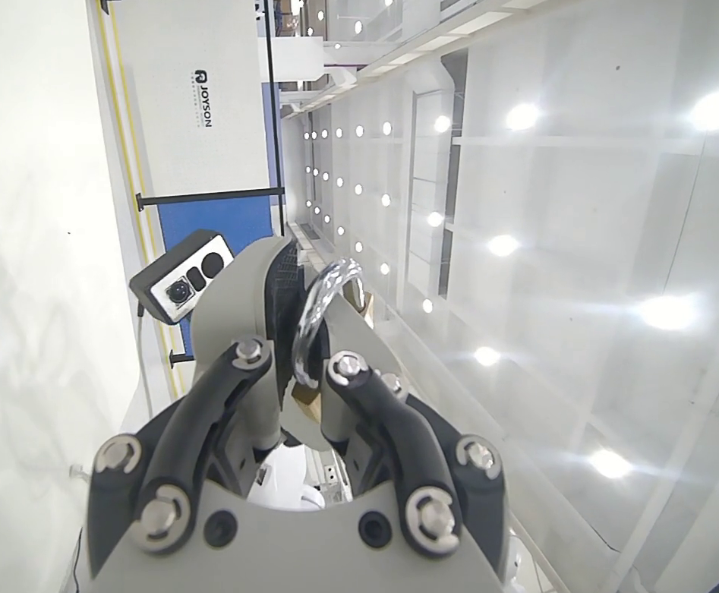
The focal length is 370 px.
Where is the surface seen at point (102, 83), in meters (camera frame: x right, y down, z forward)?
(-1.791, -1.500, 2.197)

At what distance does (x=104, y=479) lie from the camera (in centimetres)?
6.3

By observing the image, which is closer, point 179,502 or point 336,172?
point 179,502

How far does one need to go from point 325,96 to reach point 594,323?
17.955 ft

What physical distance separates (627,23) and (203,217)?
155.46 inches

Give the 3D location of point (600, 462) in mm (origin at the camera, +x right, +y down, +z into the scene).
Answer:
(2587, 1786, 4239)

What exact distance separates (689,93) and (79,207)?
4.10 m

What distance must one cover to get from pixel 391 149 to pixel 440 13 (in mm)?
2128

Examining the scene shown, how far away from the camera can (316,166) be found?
737.0 centimetres

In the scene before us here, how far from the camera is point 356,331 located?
0.375 feet

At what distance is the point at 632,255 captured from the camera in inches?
140.14

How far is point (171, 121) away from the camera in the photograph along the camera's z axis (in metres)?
2.43

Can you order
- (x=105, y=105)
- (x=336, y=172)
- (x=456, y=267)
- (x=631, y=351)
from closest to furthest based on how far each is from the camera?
1. (x=105, y=105)
2. (x=631, y=351)
3. (x=456, y=267)
4. (x=336, y=172)

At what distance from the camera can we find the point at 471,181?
194.71 inches

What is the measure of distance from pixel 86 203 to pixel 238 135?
256.4 cm

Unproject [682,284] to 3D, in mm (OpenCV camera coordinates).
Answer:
(2716, -102, 3300)

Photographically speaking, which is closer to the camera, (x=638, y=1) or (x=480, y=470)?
(x=480, y=470)

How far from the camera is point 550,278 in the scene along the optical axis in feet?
14.06

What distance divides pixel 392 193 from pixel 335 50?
8.082 ft

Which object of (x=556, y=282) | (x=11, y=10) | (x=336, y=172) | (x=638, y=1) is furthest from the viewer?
(x=336, y=172)

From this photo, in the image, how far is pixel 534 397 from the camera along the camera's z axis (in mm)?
4815

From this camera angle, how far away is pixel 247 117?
2562mm

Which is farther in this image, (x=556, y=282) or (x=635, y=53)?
(x=556, y=282)
